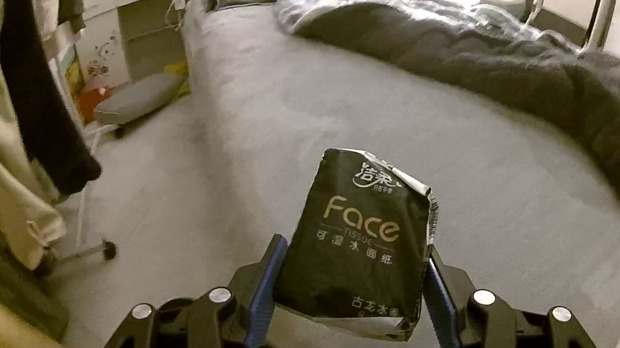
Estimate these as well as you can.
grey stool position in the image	137,100
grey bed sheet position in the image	307,123
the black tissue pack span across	5.2 cm
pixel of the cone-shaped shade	cone-shaped shade not found
